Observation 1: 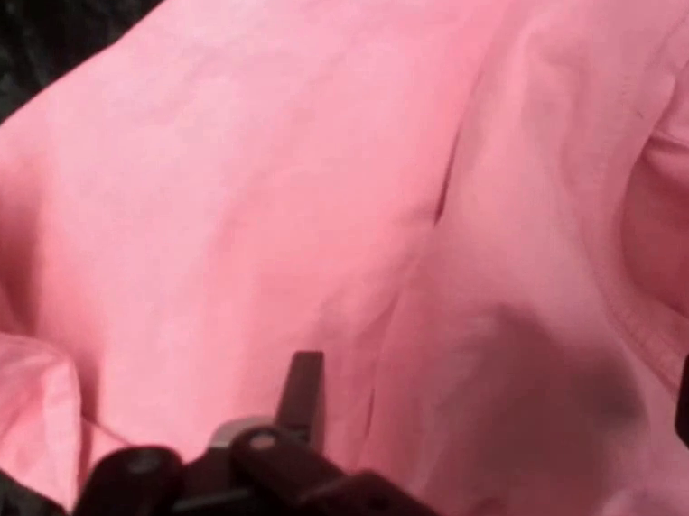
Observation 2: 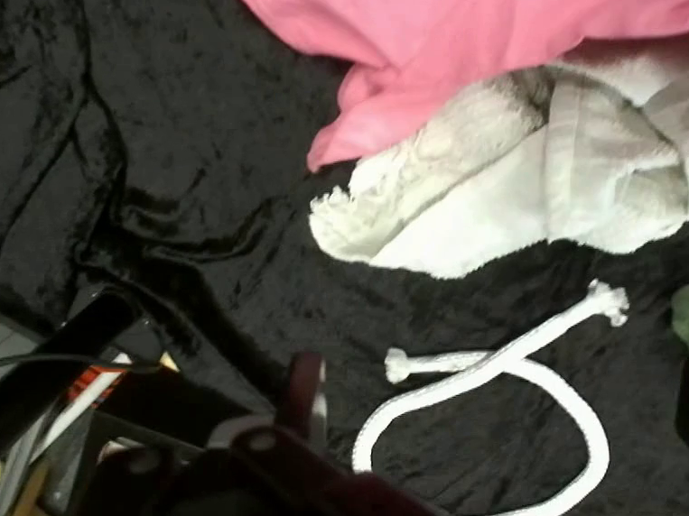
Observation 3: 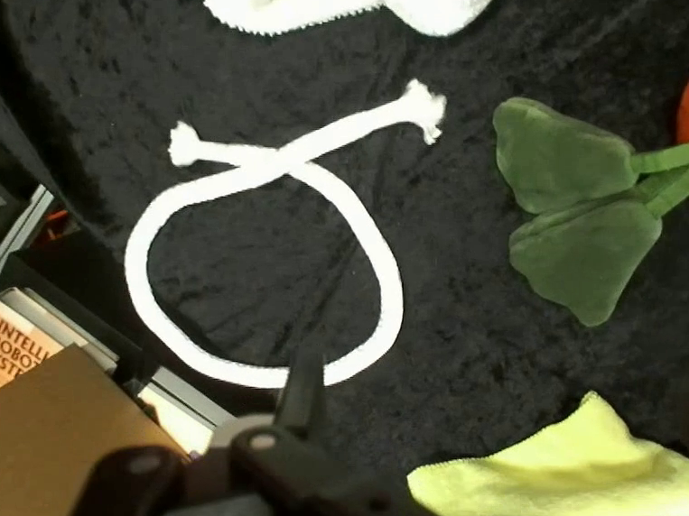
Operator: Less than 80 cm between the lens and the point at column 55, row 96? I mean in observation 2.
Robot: yes
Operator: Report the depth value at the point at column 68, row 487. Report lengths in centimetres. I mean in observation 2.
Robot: 167.7 cm
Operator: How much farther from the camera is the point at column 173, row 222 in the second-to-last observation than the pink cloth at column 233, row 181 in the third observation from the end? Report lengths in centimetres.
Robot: 24.0 cm
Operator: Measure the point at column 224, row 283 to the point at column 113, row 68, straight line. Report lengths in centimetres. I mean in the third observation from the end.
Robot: 8.2 cm
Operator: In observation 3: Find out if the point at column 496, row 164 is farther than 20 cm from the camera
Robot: yes
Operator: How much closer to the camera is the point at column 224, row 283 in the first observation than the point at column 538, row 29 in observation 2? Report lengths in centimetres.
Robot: 6.6 cm
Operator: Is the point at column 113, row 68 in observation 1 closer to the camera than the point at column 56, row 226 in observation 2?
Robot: yes
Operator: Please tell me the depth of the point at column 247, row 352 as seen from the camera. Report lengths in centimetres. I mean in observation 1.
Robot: 21.9 cm
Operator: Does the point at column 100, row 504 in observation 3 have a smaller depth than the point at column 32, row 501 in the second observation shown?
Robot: yes
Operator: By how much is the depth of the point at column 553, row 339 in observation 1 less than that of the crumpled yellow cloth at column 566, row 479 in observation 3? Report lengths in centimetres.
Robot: 22.2 cm
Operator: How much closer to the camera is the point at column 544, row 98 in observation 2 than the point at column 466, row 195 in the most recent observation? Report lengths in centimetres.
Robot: 5.1 cm
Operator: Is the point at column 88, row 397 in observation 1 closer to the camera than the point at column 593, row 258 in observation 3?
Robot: yes
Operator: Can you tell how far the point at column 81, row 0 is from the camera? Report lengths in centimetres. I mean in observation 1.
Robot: 23.5 cm
